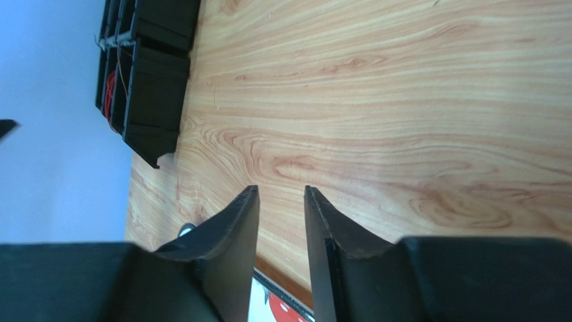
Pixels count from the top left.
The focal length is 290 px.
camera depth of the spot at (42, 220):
25.3 inches
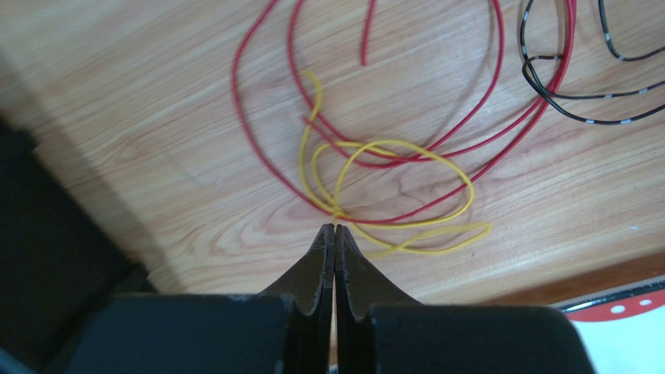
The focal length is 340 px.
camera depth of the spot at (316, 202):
7.0 inches
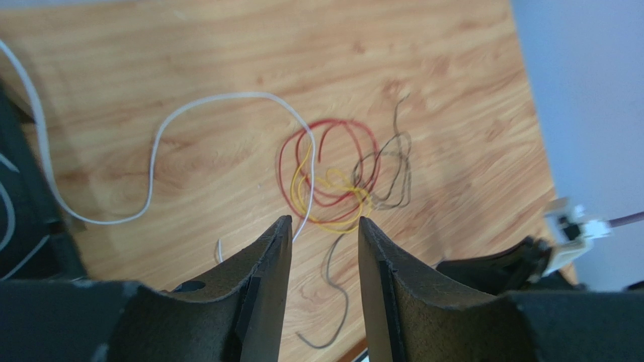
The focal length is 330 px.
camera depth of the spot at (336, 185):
15.6 inches
